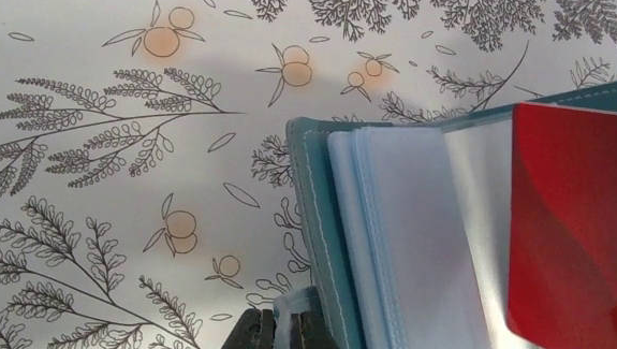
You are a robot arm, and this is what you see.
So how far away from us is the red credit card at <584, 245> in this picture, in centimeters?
14.1
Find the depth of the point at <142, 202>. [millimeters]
142
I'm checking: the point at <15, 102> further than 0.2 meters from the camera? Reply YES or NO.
NO
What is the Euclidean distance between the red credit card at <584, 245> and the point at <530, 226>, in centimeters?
1.5
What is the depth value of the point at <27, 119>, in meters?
0.134
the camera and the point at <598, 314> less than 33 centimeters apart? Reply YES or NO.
YES
